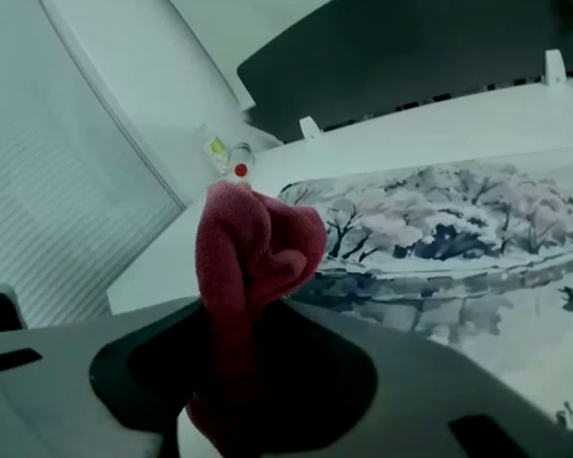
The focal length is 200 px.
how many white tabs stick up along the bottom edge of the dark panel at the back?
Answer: two
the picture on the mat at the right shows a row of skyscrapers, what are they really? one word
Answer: Trees
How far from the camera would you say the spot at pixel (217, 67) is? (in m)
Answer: 0.580 metres.
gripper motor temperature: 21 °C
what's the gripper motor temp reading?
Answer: The gripper motor is at 21 °C.
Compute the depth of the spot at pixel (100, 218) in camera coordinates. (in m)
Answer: 0.418 metres.
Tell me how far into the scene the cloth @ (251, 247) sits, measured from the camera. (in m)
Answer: 0.096 metres.
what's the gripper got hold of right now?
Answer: a red cloth
